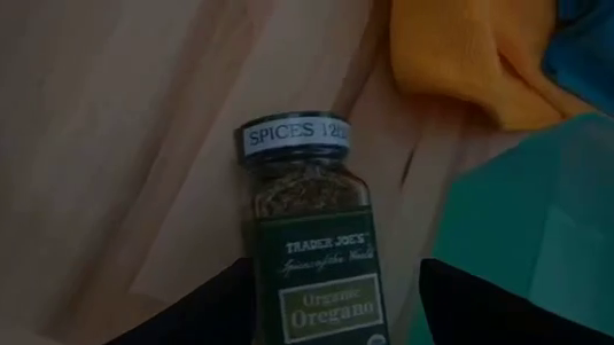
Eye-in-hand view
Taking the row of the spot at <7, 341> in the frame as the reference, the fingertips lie above it.
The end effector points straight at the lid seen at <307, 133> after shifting 1.1 cm to the left and 3.5 cm up.
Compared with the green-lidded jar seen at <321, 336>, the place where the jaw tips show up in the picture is higher.
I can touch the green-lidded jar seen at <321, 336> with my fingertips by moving 0.6 cm to the left, 1.9 cm down and 0.5 cm back.
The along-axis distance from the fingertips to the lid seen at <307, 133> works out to 3.0 cm.
